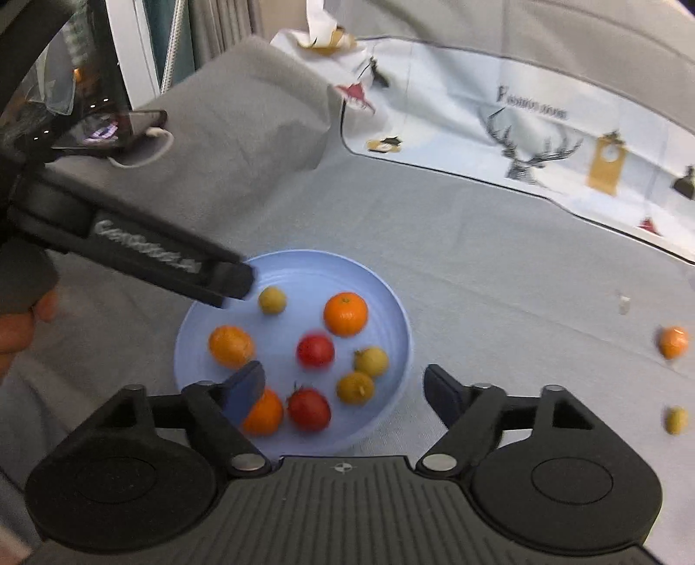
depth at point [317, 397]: 23 centimeters
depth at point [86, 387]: 21 centimeters
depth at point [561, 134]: 41 centimeters
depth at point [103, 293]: 23 centimeters
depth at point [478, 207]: 40 centimeters
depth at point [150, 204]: 27 centimeters
